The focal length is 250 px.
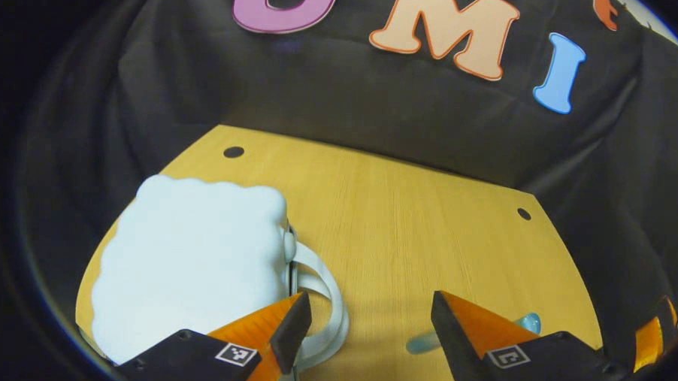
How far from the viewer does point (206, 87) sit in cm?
52.5

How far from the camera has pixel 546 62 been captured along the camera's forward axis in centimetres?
32.6

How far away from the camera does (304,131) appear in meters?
0.585

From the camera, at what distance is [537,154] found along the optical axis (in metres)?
0.497

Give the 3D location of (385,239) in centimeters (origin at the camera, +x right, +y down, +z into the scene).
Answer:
(7.9, 9.7, 40.5)

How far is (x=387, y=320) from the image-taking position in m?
0.289

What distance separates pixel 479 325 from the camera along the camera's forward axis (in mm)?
85

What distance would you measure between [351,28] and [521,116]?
45.7cm

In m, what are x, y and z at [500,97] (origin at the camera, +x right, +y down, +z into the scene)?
(0.357, -0.250, 0.420)

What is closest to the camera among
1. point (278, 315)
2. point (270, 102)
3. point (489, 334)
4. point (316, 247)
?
point (489, 334)

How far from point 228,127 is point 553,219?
3.589ft

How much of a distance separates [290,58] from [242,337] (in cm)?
54.3

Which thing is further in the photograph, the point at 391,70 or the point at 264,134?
the point at 264,134

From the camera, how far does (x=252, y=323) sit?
0.103 meters

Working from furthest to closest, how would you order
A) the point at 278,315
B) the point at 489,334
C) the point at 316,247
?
1. the point at 316,247
2. the point at 278,315
3. the point at 489,334

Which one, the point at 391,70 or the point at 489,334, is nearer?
the point at 489,334

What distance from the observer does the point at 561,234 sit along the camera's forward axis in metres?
0.560

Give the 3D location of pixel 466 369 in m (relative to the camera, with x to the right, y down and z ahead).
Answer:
(0.050, 0.088, 0.064)

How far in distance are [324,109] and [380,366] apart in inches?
22.36

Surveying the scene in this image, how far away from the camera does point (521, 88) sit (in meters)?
0.392

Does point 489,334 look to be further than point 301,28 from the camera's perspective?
No

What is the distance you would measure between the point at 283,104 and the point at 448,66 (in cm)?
38.5

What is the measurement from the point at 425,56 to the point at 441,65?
1.57 inches
